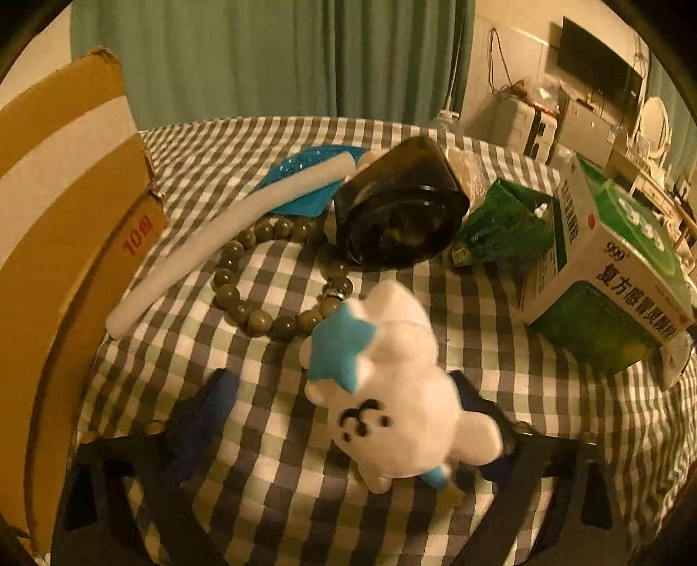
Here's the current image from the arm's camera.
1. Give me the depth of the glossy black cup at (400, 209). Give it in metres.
0.108 metres
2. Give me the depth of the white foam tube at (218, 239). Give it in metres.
0.144 metres
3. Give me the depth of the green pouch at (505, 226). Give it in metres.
0.119 metres
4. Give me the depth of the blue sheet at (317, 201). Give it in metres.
0.156 metres
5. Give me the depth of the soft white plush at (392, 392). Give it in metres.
0.067 metres
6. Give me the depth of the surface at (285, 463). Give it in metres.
0.087 metres
